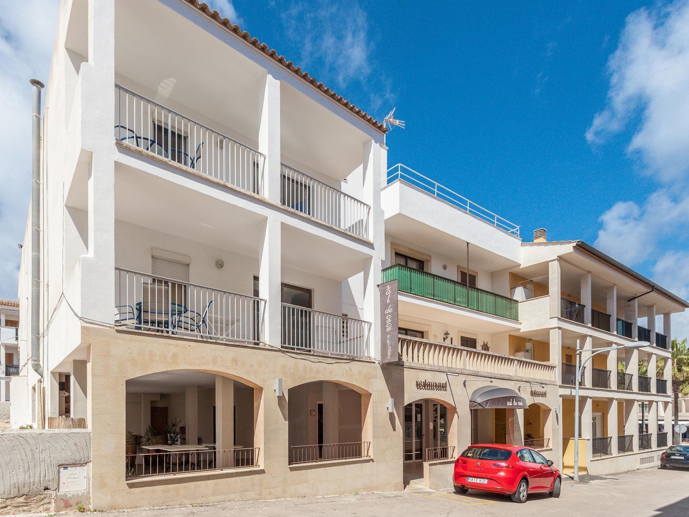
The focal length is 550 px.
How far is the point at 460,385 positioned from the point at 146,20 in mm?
14939

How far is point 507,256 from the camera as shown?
26656 mm

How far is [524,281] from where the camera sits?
96.1 feet

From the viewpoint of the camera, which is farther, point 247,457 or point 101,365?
point 247,457

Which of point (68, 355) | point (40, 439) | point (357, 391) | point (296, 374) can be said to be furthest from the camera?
point (357, 391)

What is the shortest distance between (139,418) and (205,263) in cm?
734

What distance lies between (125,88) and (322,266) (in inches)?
320

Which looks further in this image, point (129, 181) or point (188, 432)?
point (188, 432)

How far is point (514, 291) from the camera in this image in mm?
28641

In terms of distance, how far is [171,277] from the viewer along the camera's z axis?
1467cm

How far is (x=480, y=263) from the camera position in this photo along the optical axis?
1072 inches

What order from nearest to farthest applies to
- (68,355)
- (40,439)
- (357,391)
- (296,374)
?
(40,439), (68,355), (296,374), (357,391)

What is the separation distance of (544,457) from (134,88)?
16.2m

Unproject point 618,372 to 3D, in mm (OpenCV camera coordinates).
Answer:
(15948, 6618, 31859)

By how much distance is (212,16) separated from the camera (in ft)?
41.6

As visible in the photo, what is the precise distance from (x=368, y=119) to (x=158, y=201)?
24.1 feet

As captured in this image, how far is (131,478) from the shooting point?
998 centimetres

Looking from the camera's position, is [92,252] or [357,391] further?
[357,391]

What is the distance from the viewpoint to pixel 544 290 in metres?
30.8

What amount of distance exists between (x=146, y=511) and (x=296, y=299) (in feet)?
30.4

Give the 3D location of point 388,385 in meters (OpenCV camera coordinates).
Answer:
(1.30, 3.79, 16.39)

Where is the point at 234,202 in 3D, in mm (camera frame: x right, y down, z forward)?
(-2615, -1318, 12984)

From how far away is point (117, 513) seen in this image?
9359 mm
